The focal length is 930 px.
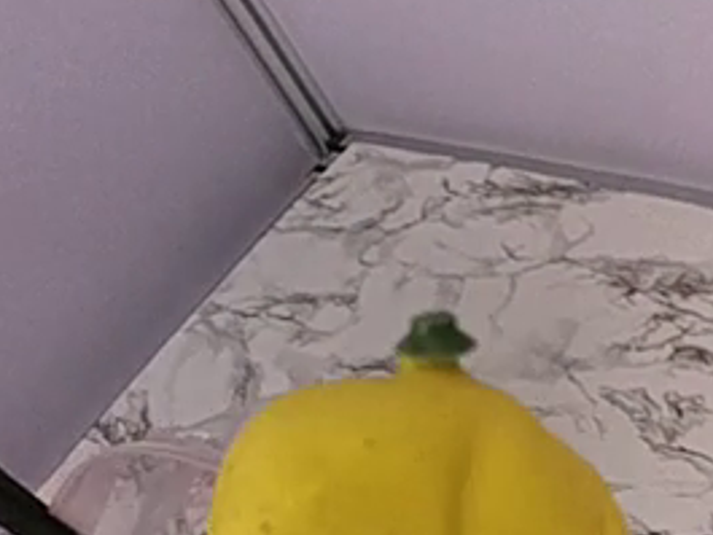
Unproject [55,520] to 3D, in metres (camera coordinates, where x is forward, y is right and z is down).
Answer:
(0.264, -0.092, 0.075)

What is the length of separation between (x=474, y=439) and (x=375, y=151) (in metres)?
0.786

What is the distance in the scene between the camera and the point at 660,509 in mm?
454

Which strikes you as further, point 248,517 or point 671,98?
point 671,98

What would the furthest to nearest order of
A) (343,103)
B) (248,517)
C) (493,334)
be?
(343,103)
(493,334)
(248,517)

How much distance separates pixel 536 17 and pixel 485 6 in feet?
0.156

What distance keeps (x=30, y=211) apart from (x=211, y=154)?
0.186 meters

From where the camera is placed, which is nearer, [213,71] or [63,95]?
[63,95]

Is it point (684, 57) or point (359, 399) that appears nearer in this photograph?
point (359, 399)

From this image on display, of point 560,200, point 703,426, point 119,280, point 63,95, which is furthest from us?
point 119,280

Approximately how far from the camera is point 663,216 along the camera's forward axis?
60.9 centimetres

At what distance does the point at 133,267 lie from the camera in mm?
847

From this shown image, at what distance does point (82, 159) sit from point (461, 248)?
350 millimetres

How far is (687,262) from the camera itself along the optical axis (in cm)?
56.8

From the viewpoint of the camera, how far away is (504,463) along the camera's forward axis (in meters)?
0.075

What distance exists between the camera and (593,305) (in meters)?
0.582

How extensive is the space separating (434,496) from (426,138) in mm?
794

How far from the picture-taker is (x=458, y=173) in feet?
2.503

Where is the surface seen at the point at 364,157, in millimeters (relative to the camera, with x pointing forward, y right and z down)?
(857, 7, -102)

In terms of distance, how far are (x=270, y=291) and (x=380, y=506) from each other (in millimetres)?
709

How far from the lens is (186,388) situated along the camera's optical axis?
73.9cm

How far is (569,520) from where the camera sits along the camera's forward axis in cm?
7.4

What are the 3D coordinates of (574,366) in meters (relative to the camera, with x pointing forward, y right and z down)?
(0.554, 0.133, 0.060)
